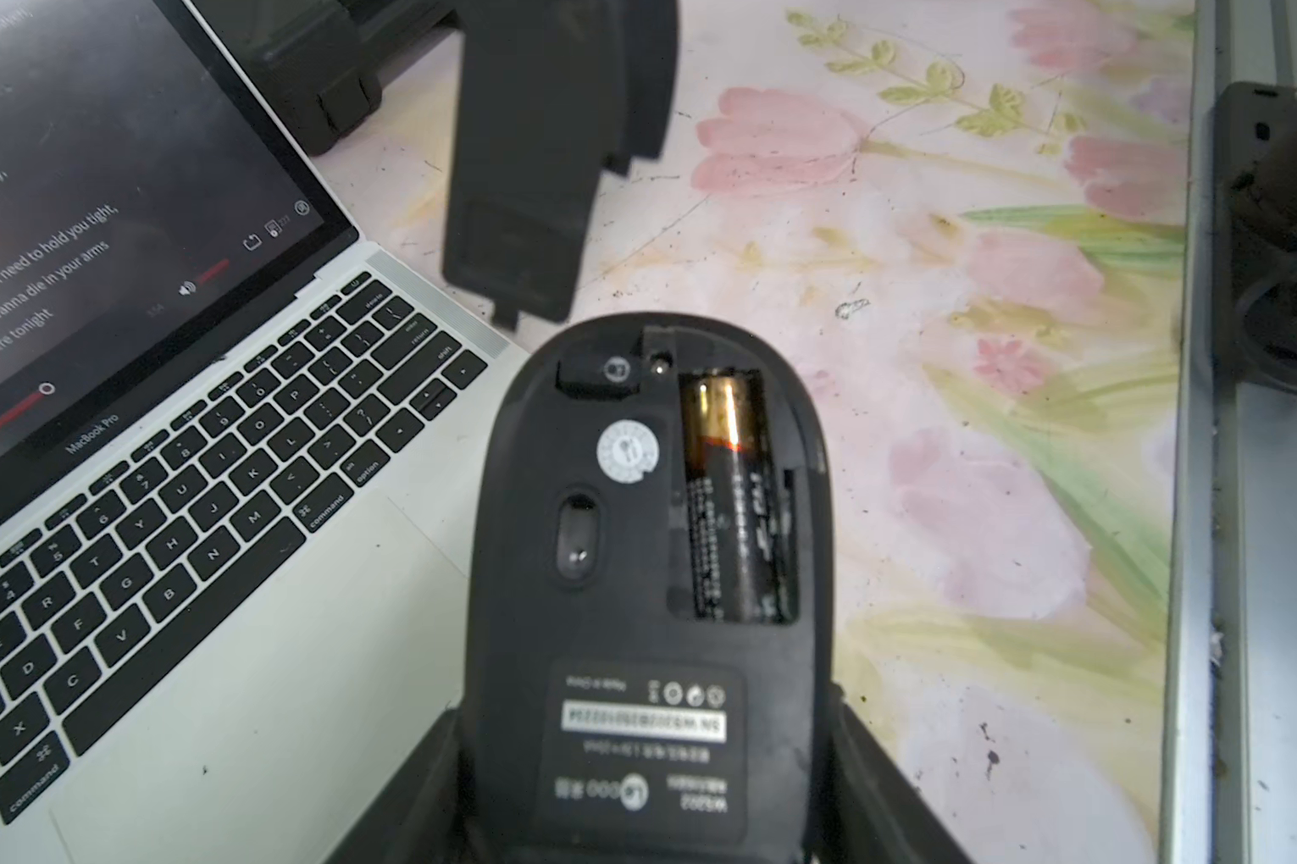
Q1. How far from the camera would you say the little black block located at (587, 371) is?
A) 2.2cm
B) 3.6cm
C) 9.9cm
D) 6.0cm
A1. C) 9.9cm

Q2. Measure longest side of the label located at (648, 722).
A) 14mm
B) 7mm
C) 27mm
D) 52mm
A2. C) 27mm

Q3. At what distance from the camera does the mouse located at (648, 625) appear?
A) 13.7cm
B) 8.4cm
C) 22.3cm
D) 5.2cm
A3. B) 8.4cm

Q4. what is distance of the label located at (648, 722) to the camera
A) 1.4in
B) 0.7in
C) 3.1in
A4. C) 3.1in

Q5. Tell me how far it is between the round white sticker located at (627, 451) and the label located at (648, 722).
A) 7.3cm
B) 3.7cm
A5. B) 3.7cm

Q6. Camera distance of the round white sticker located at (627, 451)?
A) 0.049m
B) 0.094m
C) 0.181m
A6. B) 0.094m

